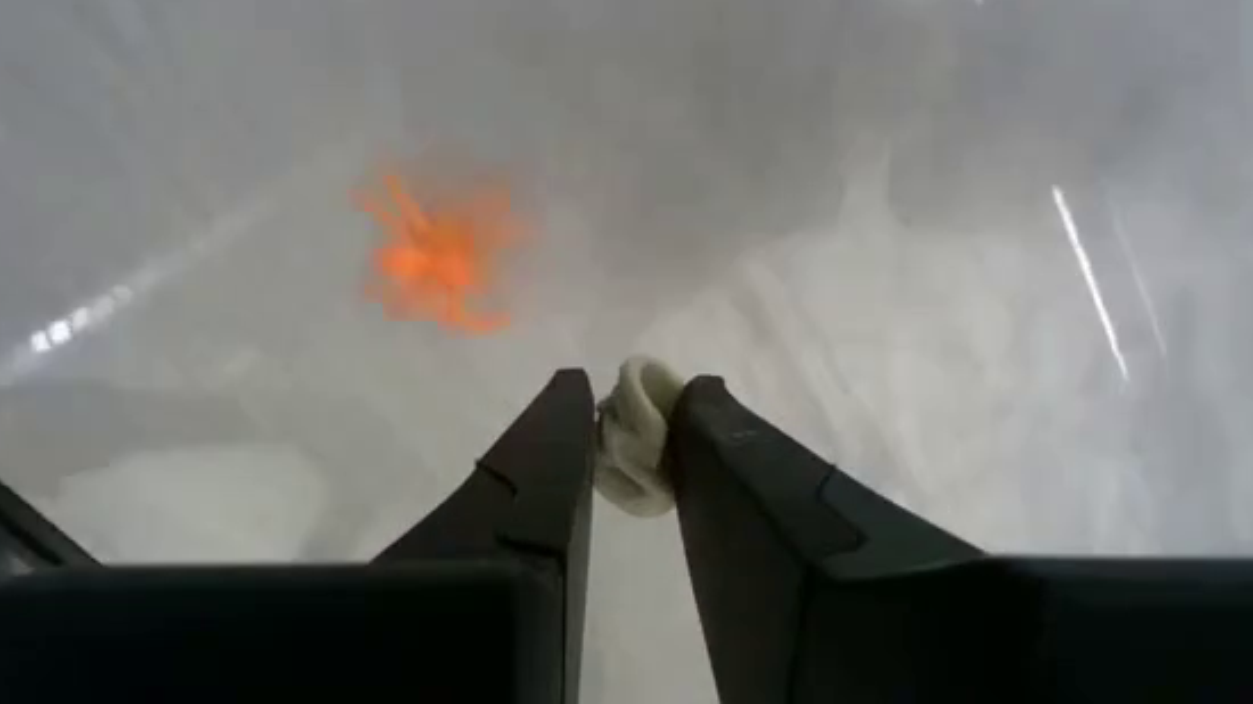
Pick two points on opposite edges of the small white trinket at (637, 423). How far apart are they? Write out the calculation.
True size ≈ 2.4 cm
Opposite edges: (630, 513), (644, 356)
Size in the image = √((644 − 630)² + (513 − 356)²) = 158 px
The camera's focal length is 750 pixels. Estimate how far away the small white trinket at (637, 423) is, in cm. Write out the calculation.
Depth = focal length × true size ÷ size in the image = 750 × 2.4 ÷ 158 = 11.4 cm
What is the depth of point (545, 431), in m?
0.084
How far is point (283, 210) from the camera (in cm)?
13.6
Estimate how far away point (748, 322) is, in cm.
13.2
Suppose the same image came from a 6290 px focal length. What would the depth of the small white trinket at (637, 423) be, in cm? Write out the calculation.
Depth = focal length × true size ÷ size in the image = 6290 × 2.4 ÷ 158 = 95.5 cm
